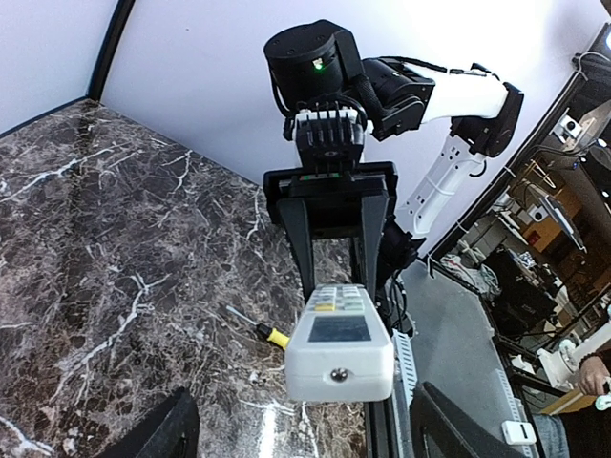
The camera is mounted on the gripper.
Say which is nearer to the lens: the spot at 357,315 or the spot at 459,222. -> spot at 357,315
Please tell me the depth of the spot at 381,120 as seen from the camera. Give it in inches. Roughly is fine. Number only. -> 11
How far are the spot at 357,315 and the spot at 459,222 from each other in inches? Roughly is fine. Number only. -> 31
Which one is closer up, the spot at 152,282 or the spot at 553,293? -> spot at 152,282
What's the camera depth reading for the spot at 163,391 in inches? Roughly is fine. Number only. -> 11
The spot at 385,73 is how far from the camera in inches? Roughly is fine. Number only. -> 11
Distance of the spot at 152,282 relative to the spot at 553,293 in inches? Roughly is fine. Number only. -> 165
